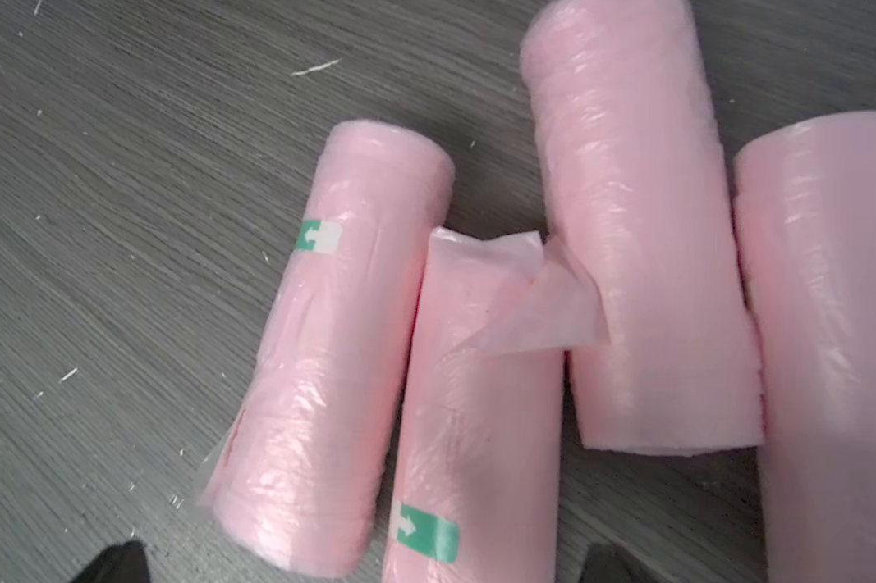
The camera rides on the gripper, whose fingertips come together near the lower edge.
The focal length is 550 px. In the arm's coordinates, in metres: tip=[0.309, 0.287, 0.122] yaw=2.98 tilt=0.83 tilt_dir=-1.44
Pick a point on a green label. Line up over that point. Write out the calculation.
Green label: pixel (427, 534)
Going straight down, the gripper lands at: (441, 528)
Error right in the picture ≈ -0.005 m
Error up in the picture ≈ -0.002 m
Picture right, in the arm's axes = (cos(yaw), sin(yaw)) = (cos(2.98), sin(2.98)) = (-0.987, 0.161)
Picture up, in the arm's axes = (-sin(yaw), cos(yaw)) = (-0.161, -0.987)
Move = error right × picture right + error up × picture up = -0.005 × (-0.987, 0.161) + (-0.002) × (-0.161, -0.987) = (0.005, 0.001) m
Target = tip + move = (0.309, 0.287) + (0.005, 0.001) = (0.314, 0.288) m
Distance to move = √(0.005² + 0.001²) = 0.005 m
Lined up before moving (within 0.02 m)? 0.005 < 0.02, so yes
